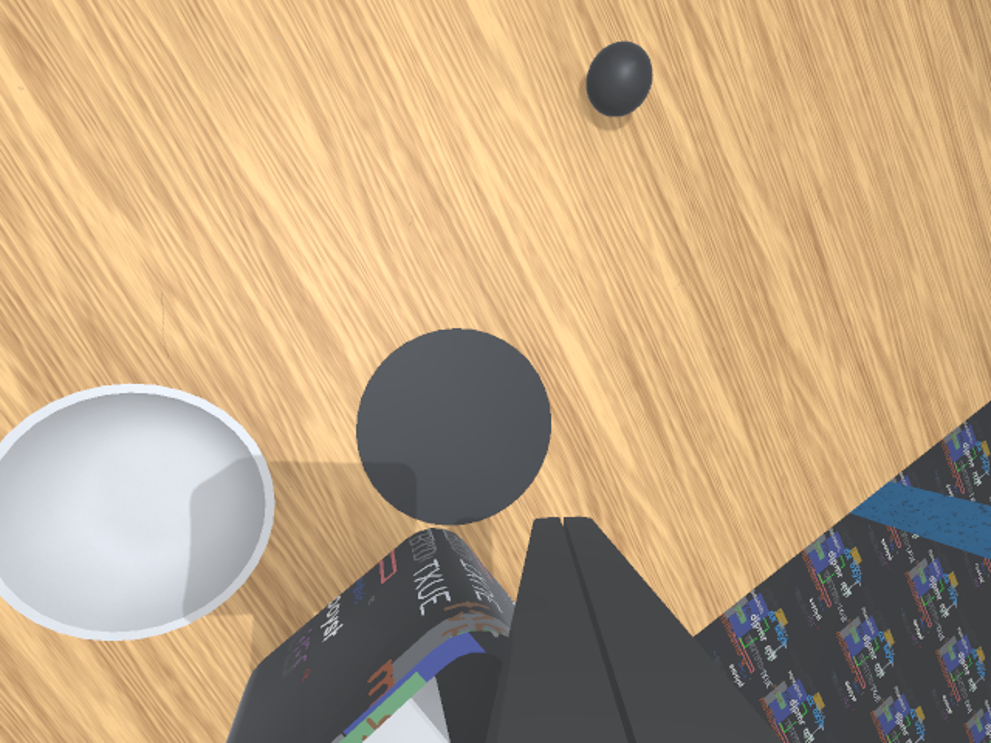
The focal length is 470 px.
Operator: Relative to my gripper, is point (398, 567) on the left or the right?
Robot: Left
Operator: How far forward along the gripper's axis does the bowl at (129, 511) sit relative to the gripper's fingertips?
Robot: About 0.056m
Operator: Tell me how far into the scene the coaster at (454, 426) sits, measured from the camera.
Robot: About 0.206m
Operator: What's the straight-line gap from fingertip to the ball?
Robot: About 0.184m
